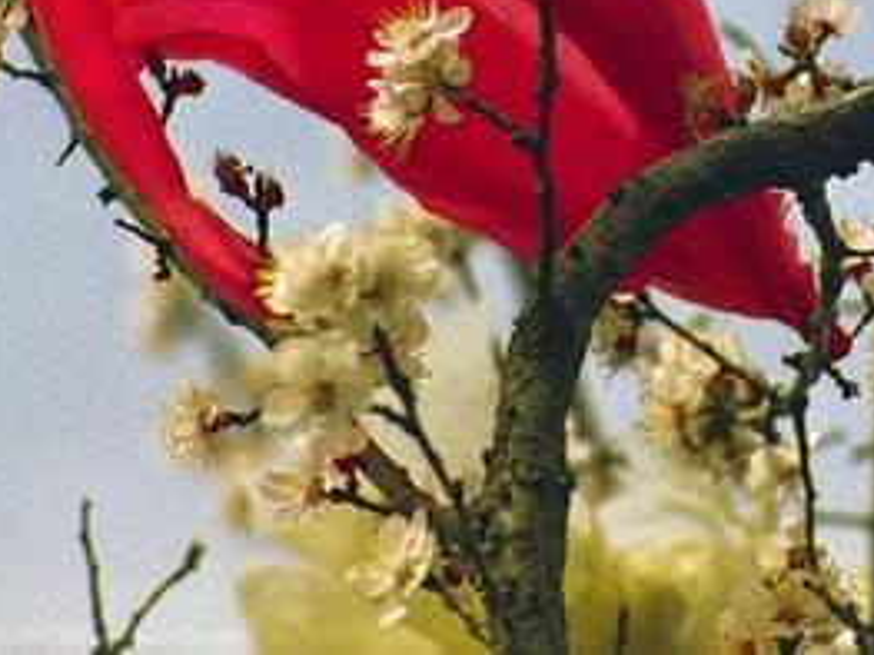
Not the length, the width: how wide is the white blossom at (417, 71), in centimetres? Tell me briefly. The white blossom at (417, 71) is approximately 2.3 cm in width.
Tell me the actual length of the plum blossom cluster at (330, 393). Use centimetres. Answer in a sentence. Lengthwise, the plum blossom cluster at (330, 393) comes in at around 7.6 cm.
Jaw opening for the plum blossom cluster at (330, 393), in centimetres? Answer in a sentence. The span of the plum blossom cluster at (330, 393) from edge to edge is 4.9 cm.
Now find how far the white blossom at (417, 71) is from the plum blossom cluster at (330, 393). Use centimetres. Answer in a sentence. The estimated distance from the white blossom at (417, 71) to the plum blossom cluster at (330, 393) is 9.8 cm.
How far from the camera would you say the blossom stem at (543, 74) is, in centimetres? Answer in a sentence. The blossom stem at (543, 74) appears at a camera distance of 92.3 cm.
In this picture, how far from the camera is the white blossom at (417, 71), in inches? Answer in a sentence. The camera is separated from the white blossom at (417, 71) by 37.1 in.
